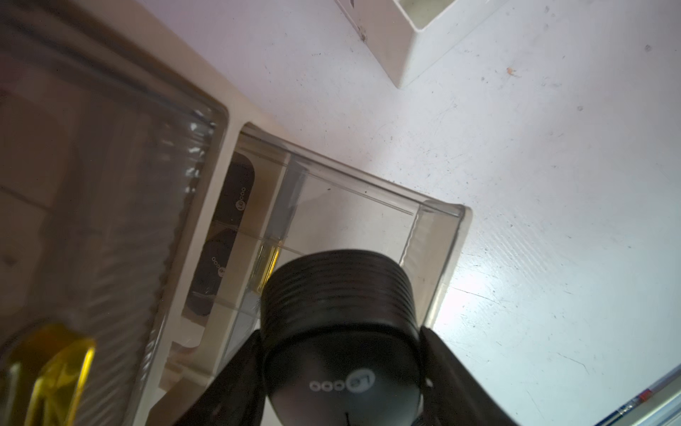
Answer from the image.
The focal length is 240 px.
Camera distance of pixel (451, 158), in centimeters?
In camera coordinates, pixel (451, 158) has a depth of 25.3 cm.
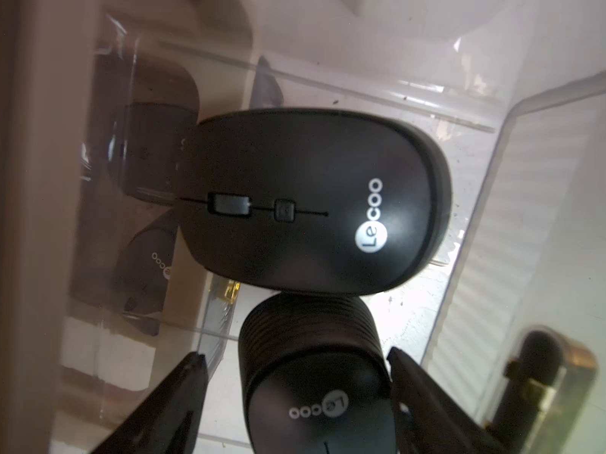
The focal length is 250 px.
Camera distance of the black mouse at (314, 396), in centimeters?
In camera coordinates, the black mouse at (314, 396) has a depth of 8.9 cm.
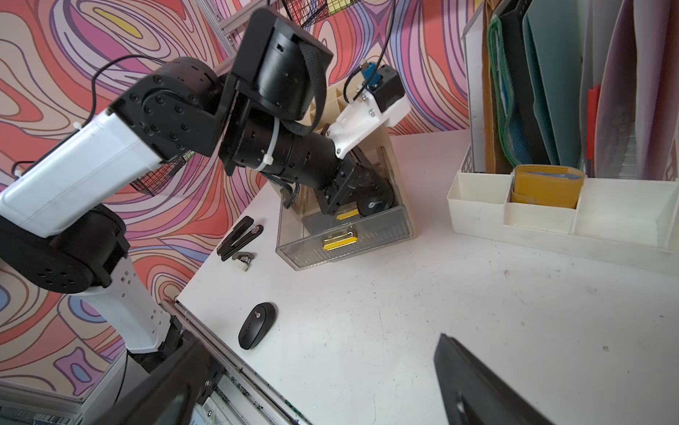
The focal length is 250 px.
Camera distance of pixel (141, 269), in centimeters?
In camera coordinates, pixel (141, 269) has a depth of 68.8 cm.
